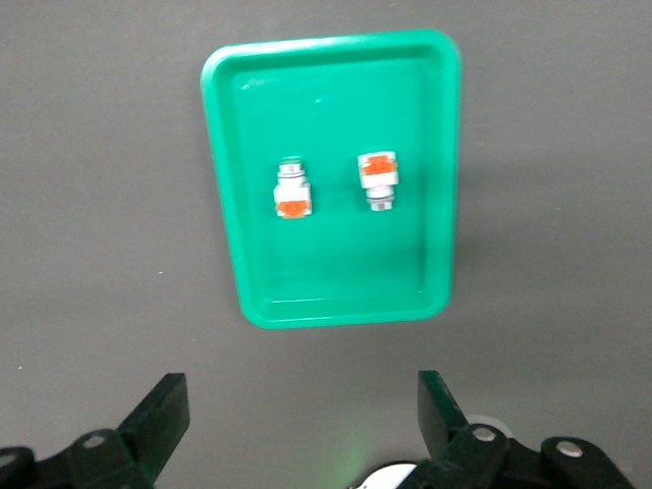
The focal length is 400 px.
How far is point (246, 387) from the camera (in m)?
0.583
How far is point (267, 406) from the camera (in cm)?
59.7
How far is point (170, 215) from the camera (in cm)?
48.3
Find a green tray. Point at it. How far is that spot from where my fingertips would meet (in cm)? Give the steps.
Where the fingertips would meet: pixel (304, 398), depth ≈ 16.4 cm
Green tray: pixel (327, 101), depth ≈ 43.5 cm
Ahead = object depth - fingertip depth = 43.5 - 16.4 = 27.1 cm
Right of the fingertips ≈ 0.9 cm
Down from the fingertips ≈ -22.5 cm
Straight-line distance = √(ahead² + right² + down²) = √(27.1² + 0.9² + (-22.5)²) = 35.2 cm
